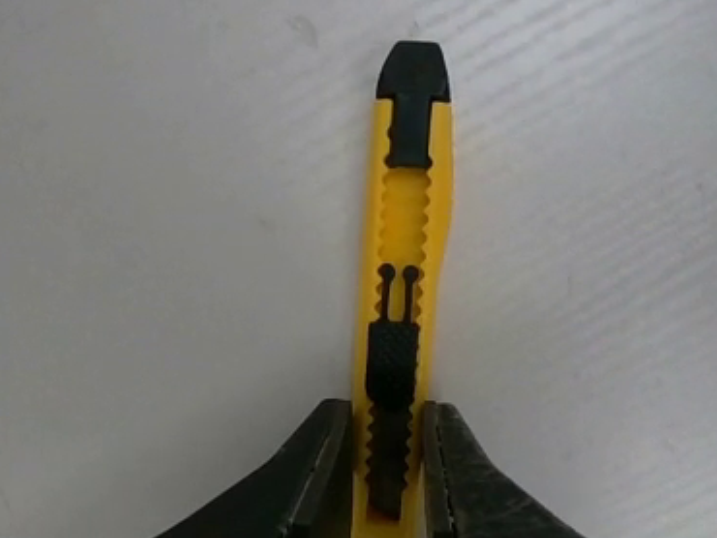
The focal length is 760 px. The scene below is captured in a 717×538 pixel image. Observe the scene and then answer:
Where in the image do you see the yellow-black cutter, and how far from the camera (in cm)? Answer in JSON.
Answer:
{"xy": [409, 246], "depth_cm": 14.2}

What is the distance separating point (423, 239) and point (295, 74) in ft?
0.131

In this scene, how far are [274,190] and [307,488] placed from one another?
0.069 meters

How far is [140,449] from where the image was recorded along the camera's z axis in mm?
153

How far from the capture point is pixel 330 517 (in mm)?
98

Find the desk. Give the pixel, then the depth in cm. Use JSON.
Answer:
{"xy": [26, 151], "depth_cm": 15.3}

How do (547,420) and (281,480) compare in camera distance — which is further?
(547,420)

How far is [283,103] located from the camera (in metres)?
0.149

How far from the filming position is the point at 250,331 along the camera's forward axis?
0.495 feet

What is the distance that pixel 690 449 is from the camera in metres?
0.145

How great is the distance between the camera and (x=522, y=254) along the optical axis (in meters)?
0.147

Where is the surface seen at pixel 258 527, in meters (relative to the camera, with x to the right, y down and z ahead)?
(-0.011, 0.029, 0.084)

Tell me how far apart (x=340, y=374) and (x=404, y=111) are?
0.170 ft

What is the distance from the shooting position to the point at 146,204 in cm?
15.2

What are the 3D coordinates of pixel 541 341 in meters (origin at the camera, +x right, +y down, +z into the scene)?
(0.036, 0.014, 0.147)

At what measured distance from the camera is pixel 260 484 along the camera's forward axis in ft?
0.323

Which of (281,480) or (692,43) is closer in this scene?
(281,480)
